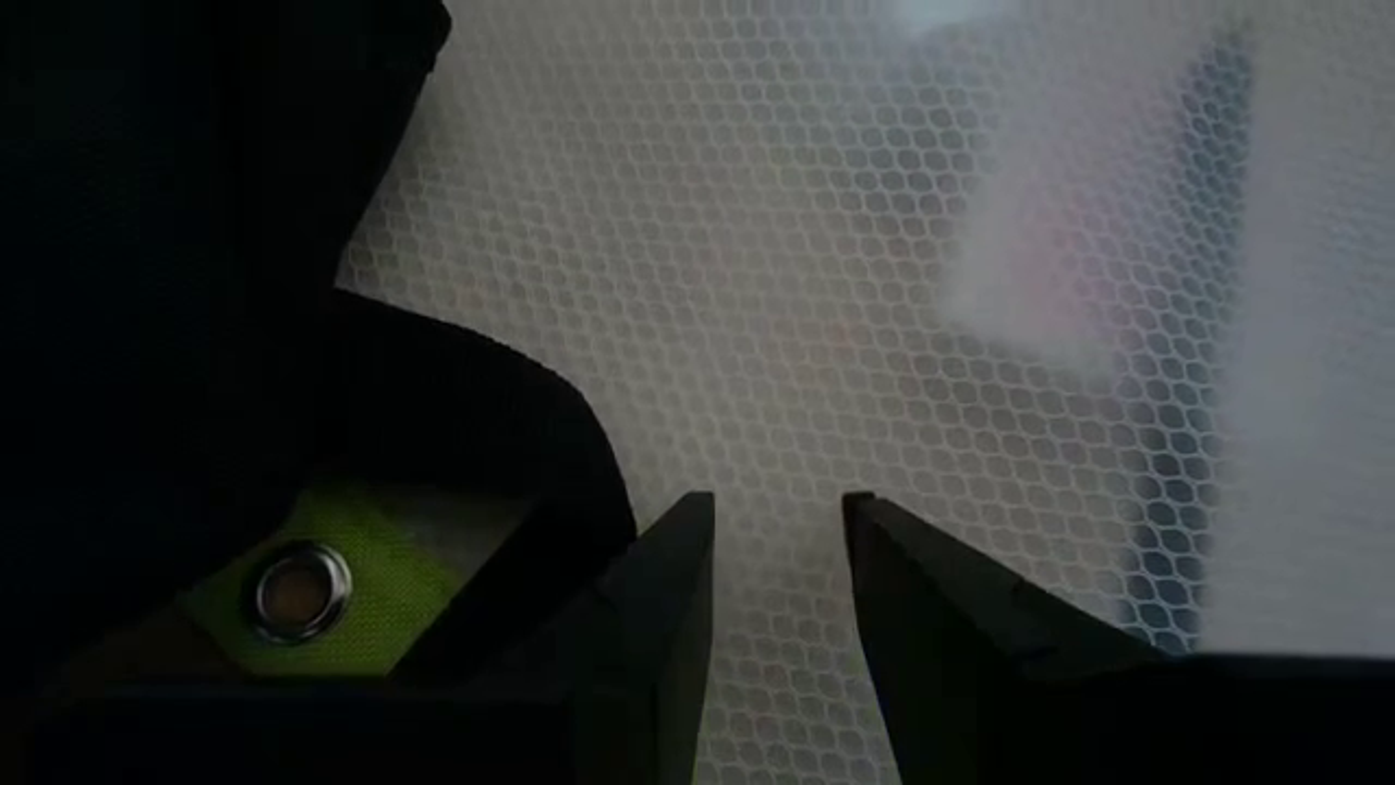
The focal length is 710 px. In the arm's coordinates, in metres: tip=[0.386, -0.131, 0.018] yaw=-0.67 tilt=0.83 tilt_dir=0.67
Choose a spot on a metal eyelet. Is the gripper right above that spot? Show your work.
Metal eyelet: pixel (299, 587)
Spot straight below the gripper: (746, 542)
Gap right in the picture ≈ -0.069 m
Gap up in the picture ≈ -0.010 m
Picture right, in the arm's axes = (cos(yaw), sin(yaw)) = (cos(-0.67), sin(-0.67)) = (0.784, -0.621)
Picture up, in the arm's axes = (-sin(yaw), cos(yaw)) = (0.621, 0.784)
Move = gap right * picture right + gap up * picture up = -0.069 * (0.784, -0.621) + (-0.010) * (0.621, 0.784) = (-0.060, 0.035) m
Target = tip + move = (0.386, -0.131) + (-0.060, 0.035) = (0.326, -0.096) m
Length of the move = sqrt((-0.060)^2 + 0.035^2) = 0.069 m
Lined up (within 0.02 m)? 0.069 >= 0.02, so no
